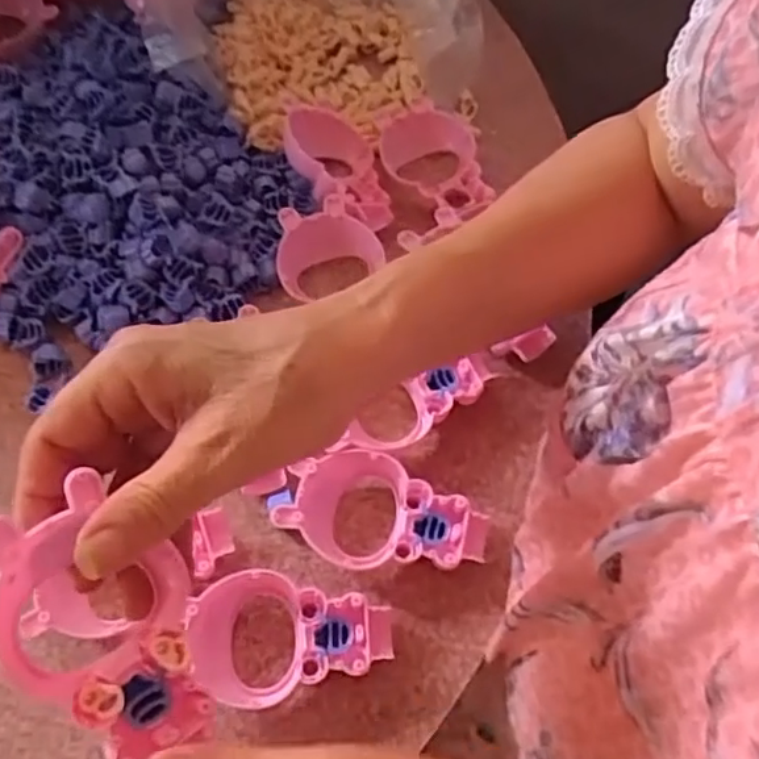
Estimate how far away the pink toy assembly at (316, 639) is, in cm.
35.0
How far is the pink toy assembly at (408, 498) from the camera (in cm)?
37.5
